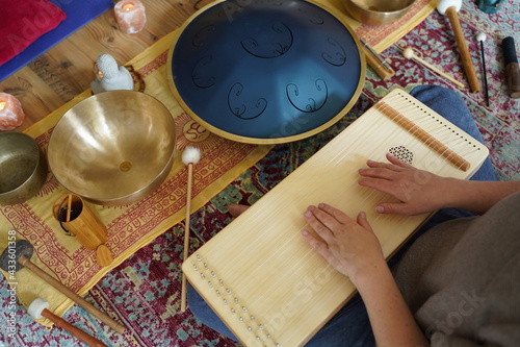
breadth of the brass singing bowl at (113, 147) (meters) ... 0.29
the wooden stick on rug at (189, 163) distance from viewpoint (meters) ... 1.44
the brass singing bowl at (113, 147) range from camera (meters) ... 1.43
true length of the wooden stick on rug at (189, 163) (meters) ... 0.37
